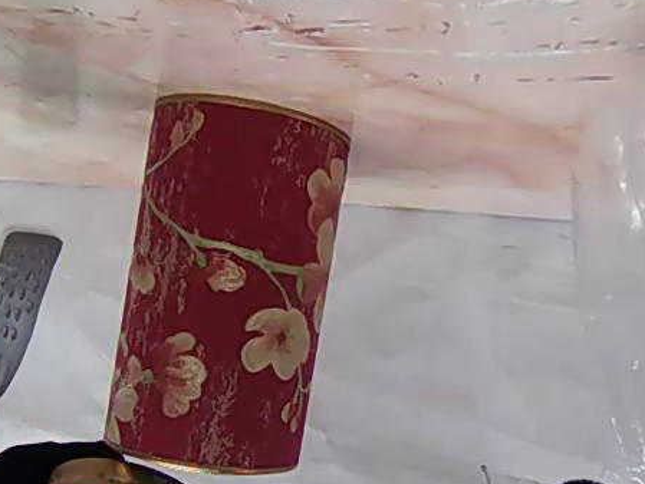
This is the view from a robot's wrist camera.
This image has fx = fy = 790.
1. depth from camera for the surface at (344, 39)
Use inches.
11.1
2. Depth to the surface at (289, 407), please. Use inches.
14.8
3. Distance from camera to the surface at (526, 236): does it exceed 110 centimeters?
Nope
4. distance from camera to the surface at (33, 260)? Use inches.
28.1
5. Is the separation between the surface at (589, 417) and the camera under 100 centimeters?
Yep
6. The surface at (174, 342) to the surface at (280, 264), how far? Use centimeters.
6.0
